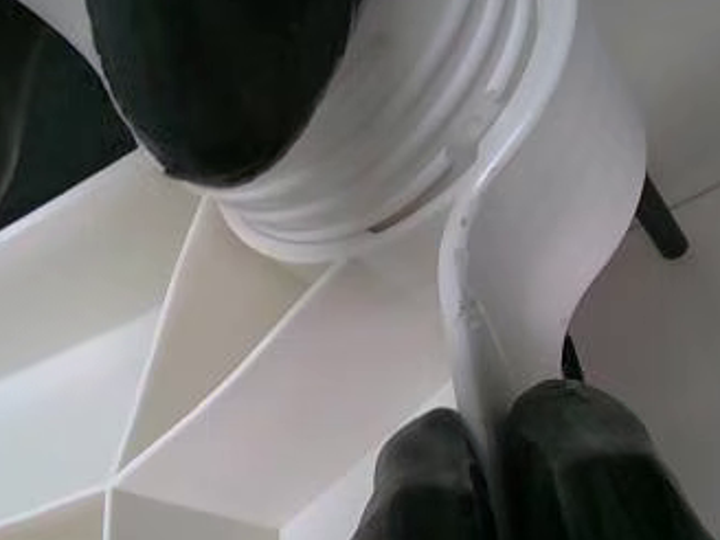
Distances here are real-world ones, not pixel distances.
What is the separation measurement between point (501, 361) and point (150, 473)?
64 millimetres

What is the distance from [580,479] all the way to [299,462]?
72mm

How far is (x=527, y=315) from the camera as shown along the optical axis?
0.344ft

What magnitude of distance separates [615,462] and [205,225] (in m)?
0.08

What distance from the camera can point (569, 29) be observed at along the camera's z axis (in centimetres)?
9.6

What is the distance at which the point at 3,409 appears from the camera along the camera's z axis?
0.666ft

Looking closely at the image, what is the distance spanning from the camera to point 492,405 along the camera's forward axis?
0.09 metres

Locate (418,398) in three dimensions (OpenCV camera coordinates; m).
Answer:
(0.008, 0.018, 0.127)

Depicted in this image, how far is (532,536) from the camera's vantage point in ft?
0.23

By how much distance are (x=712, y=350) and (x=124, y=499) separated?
817 millimetres

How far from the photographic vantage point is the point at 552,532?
67 mm

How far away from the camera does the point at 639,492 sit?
65 mm

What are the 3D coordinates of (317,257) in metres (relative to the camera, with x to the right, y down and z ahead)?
(-0.005, -0.001, 0.116)

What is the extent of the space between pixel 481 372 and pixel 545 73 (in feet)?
0.11

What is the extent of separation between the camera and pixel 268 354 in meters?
0.12

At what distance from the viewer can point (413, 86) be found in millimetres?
88

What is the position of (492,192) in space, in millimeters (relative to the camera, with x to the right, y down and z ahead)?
(14, -8, 96)
